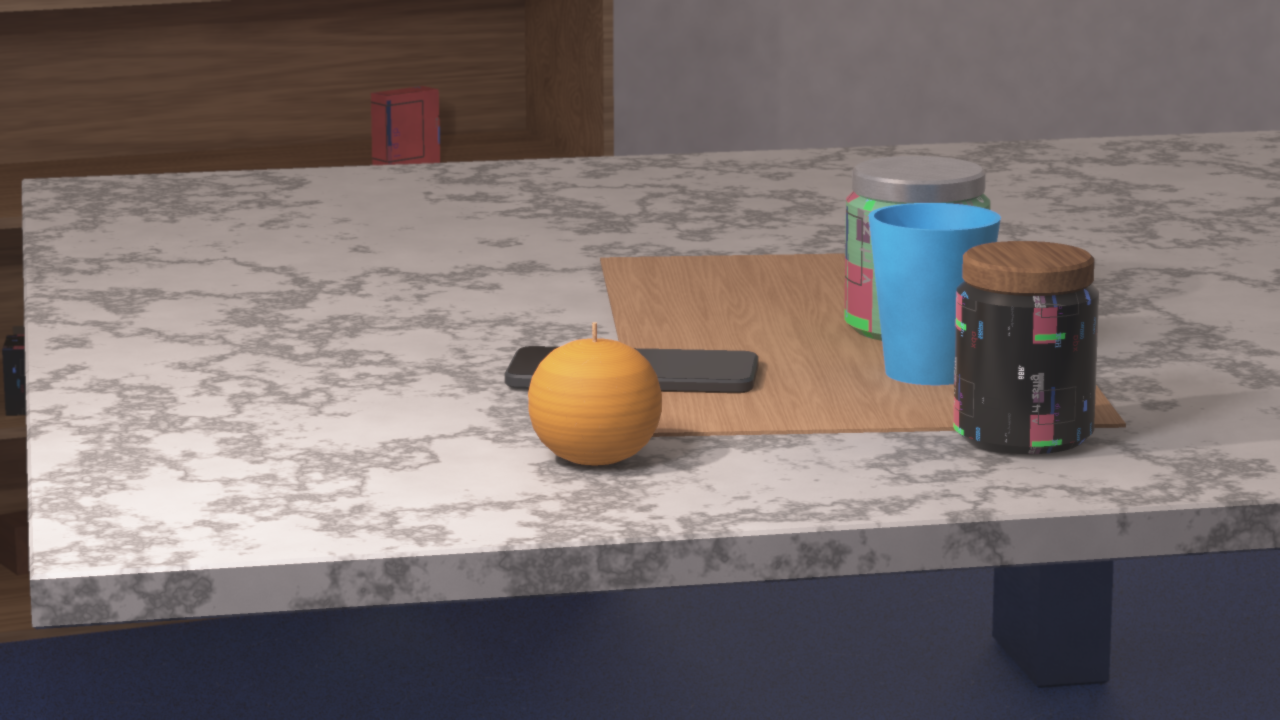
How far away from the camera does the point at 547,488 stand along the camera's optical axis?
1657 mm

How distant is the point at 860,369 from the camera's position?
1878mm

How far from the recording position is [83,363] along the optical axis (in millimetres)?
1905

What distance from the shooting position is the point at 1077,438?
1.710 meters

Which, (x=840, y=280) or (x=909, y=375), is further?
(x=840, y=280)

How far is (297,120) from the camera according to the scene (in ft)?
11.920

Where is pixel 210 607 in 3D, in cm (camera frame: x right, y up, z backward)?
(-20.7, -11.9, -154.3)

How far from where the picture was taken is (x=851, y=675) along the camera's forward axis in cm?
326.9

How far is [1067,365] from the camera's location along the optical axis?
169.4cm

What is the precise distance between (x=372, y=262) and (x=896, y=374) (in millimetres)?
458

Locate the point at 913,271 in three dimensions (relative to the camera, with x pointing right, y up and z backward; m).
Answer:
(0.156, 0.050, -1.821)

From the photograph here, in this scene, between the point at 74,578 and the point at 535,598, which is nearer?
the point at 74,578

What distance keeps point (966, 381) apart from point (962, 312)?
0.037 m

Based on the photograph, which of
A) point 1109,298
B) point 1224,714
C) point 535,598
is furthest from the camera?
point 535,598

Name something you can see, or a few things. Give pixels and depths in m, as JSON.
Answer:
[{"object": "cup", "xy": [923, 283], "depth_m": 1.822}]

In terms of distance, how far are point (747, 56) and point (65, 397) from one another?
3557 millimetres

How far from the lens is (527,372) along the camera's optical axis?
184.2 cm

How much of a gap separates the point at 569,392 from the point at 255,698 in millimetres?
1616
